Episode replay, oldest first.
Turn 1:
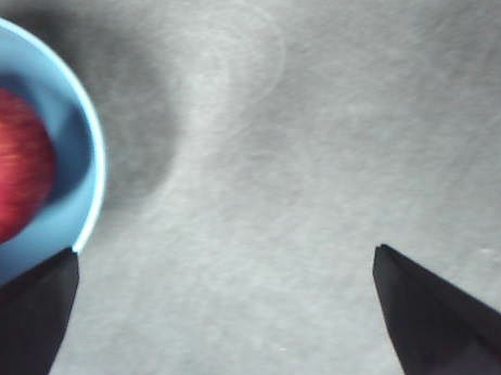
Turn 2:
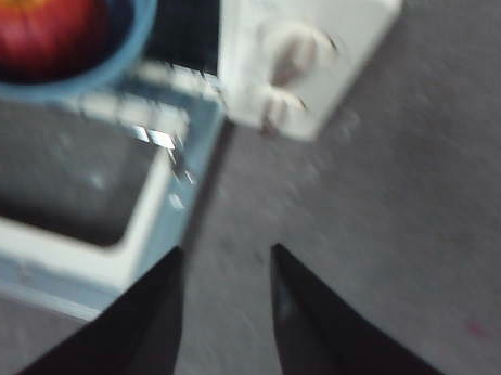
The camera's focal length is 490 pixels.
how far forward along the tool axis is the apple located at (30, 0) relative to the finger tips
158 millimeters.
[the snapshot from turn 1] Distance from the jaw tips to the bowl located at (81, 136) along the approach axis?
114 millimeters.
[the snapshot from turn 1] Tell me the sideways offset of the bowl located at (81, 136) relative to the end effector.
Left: 69 millimeters.
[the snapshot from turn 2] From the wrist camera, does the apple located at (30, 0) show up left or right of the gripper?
Left.
